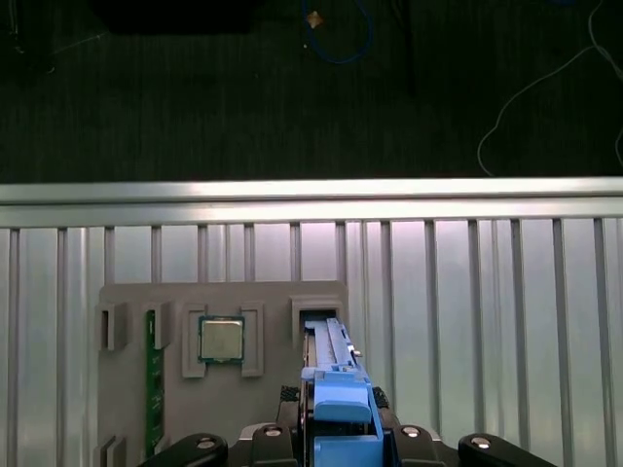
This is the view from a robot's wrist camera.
Query: Which is further into the scene, pixel 239,89 or the disk at 337,389?
Result: pixel 239,89
Query: Where along the depth axis is the green memory stick at 152,379, counting from the camera, in centimetres?
Result: 30
Query: Which of the two, pixel 142,160 or the processor chip at 222,338, is further from the camera?
Result: pixel 142,160
Query: What's the distance between the disk at 337,389 and pixel 142,160, in centimetres?
Result: 116
Query: Do you think pixel 457,400 or pixel 562,116 is closer to the camera?
Result: pixel 457,400
Query: Depth reading at pixel 88,77, in centimetres?
Result: 113
Query: Which is the more faraway one, pixel 317,116 or pixel 579,368?
Result: pixel 317,116
Query: If I drew a straight line from the processor chip at 222,338 to the green memory stick at 152,379, how long would it be, in centimetres?
Result: 6
